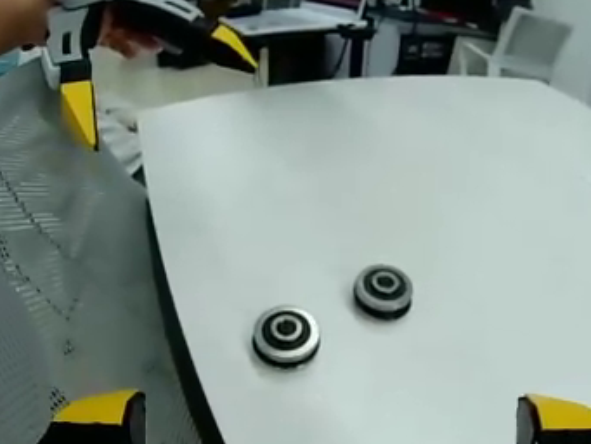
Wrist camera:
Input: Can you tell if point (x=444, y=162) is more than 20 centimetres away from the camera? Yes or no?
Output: Yes
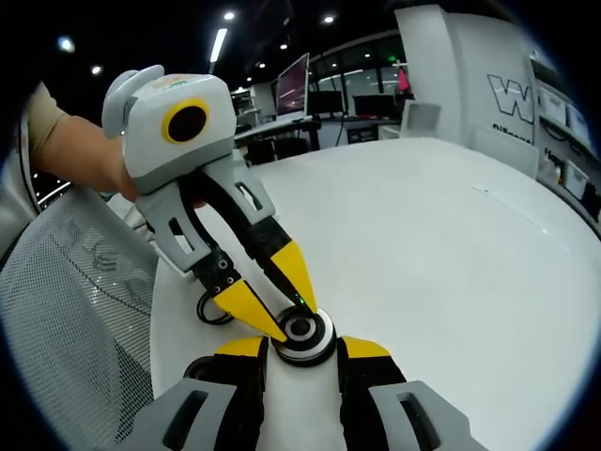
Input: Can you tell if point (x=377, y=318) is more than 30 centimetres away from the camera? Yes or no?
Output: No
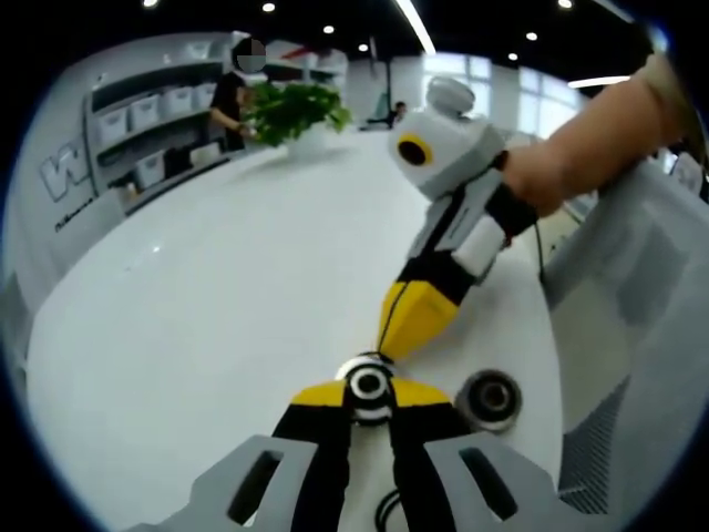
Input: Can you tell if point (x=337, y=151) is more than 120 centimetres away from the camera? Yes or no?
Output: No
